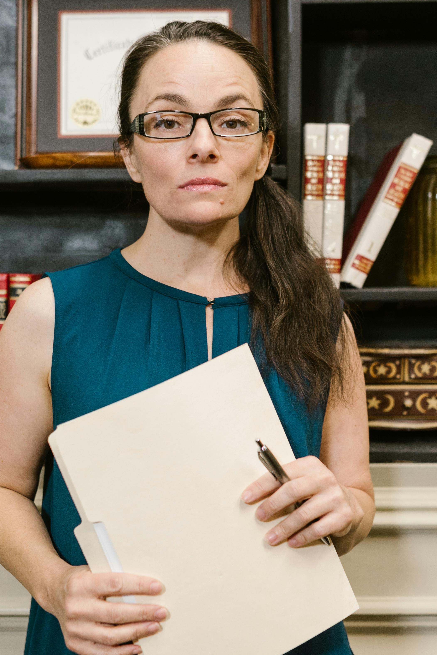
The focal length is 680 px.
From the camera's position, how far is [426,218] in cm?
137

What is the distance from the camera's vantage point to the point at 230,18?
1.38 meters

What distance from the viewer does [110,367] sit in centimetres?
84

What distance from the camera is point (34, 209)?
1.47 m

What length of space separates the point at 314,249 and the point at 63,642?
716mm

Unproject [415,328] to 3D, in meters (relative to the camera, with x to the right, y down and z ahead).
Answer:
(0.43, 0.00, 1.52)

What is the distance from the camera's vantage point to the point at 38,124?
1360mm

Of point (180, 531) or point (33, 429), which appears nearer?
point (180, 531)

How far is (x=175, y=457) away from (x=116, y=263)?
0.32 m

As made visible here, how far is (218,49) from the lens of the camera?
2.89 feet

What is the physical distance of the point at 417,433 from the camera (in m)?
1.43

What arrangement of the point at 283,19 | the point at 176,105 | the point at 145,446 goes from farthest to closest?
the point at 283,19 → the point at 176,105 → the point at 145,446

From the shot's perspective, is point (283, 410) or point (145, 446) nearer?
point (145, 446)

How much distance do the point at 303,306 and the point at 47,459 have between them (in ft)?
1.35

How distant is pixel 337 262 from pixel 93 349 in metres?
0.63

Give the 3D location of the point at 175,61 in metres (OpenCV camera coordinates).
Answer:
(-0.05, -0.33, 0.86)

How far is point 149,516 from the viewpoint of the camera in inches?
27.4

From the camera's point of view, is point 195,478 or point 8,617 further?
point 8,617

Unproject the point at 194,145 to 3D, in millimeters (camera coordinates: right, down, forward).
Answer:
(-28, -217, 814)

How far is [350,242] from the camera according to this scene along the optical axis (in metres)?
1.42

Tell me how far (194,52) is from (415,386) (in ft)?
2.57

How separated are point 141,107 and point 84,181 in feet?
1.30

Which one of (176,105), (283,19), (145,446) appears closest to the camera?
(145,446)
